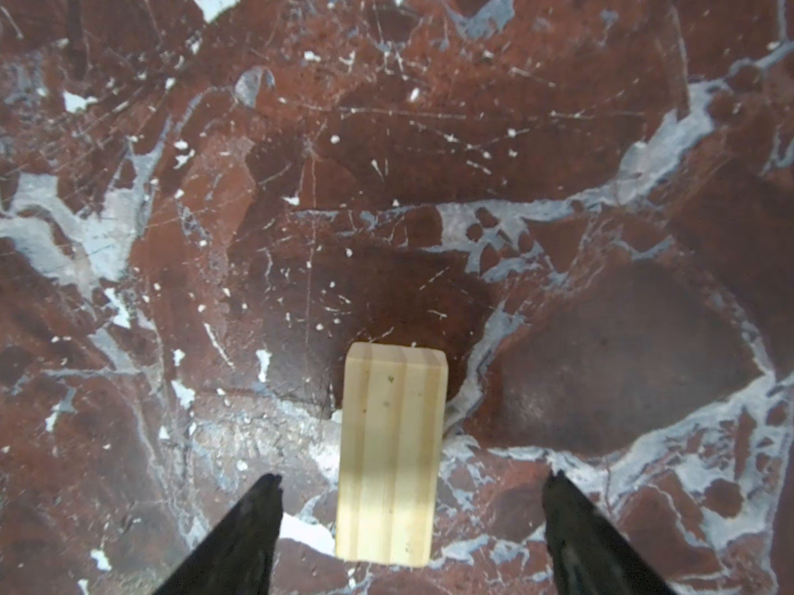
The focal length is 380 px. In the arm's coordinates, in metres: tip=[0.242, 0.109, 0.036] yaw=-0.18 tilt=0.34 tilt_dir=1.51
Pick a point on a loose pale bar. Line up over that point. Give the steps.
Loose pale bar: pixel (390, 438)
Going straight down, the gripper lands at: (406, 456)
Error right in the image ~ -0.005 m
Error up in the image ~ 0.005 m
Image right, in the arm's axes = (cos(yaw), sin(yaw)) = (cos(-0.18), sin(-0.18)) = (0.984, -0.179)
Image up, in the arm's axes = (-sin(yaw), cos(yaw)) = (0.179, 0.984)
Move = error right * image right + error up * image up = -0.005 * (0.984, -0.179) + 0.005 * (0.179, 0.984) = (-0.004, 0.006) m
Goal = tip + move = (0.242, 0.109) + (-0.004, 0.006) = (0.238, 0.115) m
Length of the move = sqrt((-0.004)**2 + 0.006**2) = 0.007 m
Lined up before moving (within 0.02 m)? 0.007 < 0.02, so yes
